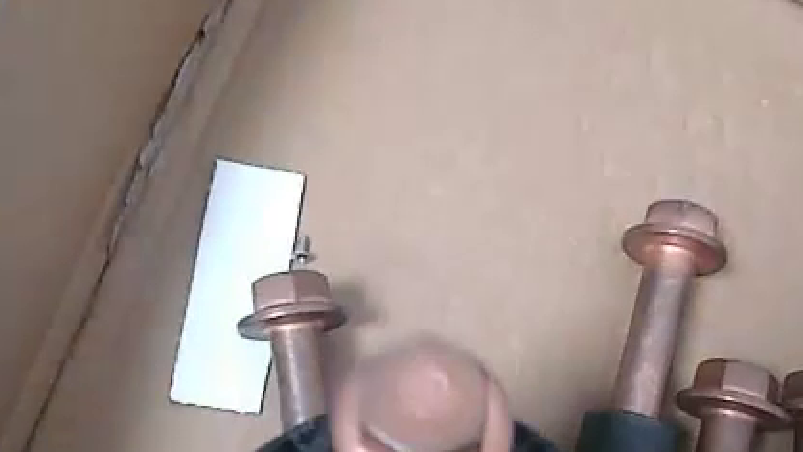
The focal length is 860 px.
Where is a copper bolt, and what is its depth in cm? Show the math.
Position in the image: (677, 246)
Endpoints: (665, 388), (677, 199)
Apparent size = √((677 − 665)² + (388 − 199)²) = 189 px
Real size ≈ 3.7 cm
Distance = focal length × real size ÷ apparent size = 860 × 3.7 ÷ 189 = 16.8 cm
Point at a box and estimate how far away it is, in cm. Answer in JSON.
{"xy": [430, 25], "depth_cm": 18.8}
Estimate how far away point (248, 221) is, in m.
0.169
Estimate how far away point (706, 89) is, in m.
0.192
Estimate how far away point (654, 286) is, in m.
0.169
